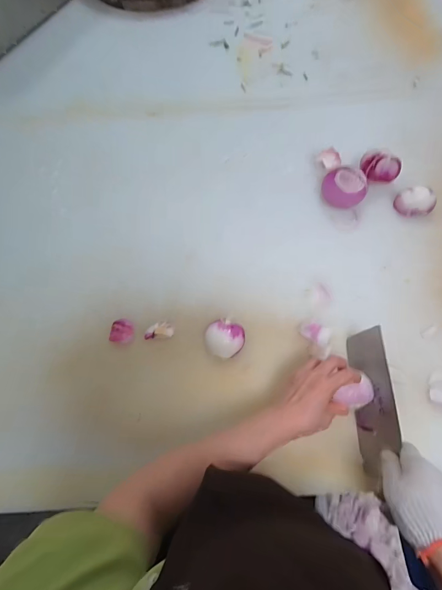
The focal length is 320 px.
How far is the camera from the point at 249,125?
28.24 inches

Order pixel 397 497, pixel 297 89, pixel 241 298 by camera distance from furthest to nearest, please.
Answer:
1. pixel 297 89
2. pixel 241 298
3. pixel 397 497

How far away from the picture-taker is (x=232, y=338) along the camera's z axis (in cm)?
51.0

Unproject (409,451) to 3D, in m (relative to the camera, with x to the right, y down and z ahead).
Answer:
(0.237, 0.198, 0.398)

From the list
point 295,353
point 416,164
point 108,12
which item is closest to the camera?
point 295,353

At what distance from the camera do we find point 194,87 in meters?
0.767

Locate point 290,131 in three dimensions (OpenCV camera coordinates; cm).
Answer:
(15.7, -36.7, 71.0)

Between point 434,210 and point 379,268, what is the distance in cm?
18.2

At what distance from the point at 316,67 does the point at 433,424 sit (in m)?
0.830

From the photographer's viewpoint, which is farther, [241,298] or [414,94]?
[414,94]

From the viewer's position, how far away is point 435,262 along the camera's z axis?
1.912ft

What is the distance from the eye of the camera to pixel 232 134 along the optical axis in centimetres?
70.3

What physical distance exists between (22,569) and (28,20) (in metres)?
1.205

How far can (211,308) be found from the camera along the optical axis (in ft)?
1.913

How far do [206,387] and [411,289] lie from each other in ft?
1.323

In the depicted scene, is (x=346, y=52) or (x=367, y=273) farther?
(x=346, y=52)

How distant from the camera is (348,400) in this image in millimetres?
458

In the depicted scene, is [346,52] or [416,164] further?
[346,52]

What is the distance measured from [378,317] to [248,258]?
0.253m

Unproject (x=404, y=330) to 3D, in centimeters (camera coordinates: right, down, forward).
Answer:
(31.4, 6.0, 54.0)

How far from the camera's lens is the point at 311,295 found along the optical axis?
56.6 cm

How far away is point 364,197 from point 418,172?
0.162m

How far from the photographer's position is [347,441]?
474 millimetres
